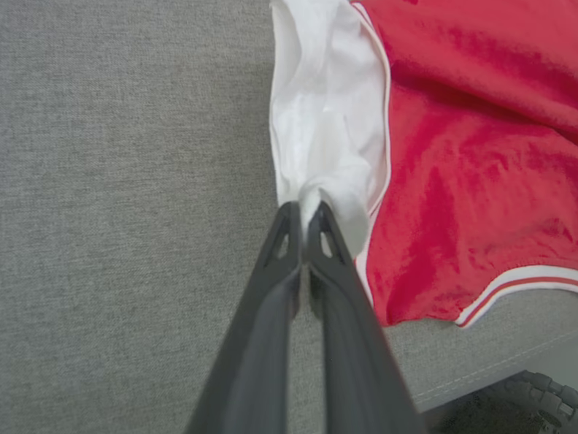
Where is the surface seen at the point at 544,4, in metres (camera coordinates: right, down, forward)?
(0.219, -0.182, 0.281)

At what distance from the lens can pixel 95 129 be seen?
6.36 inches

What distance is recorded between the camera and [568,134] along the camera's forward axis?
0.24 metres

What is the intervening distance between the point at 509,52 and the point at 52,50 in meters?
0.26

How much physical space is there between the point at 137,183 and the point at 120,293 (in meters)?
0.05

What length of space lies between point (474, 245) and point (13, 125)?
240 millimetres

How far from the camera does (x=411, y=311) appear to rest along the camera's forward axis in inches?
7.08

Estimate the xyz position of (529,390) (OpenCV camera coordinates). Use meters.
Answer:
(0.313, 0.226, 0.468)

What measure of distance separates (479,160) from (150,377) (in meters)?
0.21

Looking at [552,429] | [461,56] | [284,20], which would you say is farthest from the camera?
[552,429]

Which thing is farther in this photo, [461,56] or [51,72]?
[461,56]

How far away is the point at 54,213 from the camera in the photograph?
0.15 m

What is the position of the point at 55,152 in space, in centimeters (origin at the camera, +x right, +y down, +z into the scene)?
(-10.4, -2.9, 15.5)

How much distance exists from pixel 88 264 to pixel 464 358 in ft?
0.68

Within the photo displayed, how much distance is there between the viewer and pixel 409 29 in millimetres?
206

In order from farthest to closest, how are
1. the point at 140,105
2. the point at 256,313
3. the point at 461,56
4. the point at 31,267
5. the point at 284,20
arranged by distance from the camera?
the point at 461,56 → the point at 140,105 → the point at 31,267 → the point at 284,20 → the point at 256,313

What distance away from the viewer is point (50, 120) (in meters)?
0.16

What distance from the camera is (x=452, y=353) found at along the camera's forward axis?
20.8cm

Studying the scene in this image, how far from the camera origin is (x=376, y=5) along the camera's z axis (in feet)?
0.66

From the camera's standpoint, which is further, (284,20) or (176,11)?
(176,11)

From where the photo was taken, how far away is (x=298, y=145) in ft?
0.40

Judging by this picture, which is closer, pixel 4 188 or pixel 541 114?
pixel 4 188

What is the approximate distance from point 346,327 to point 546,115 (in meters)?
0.24
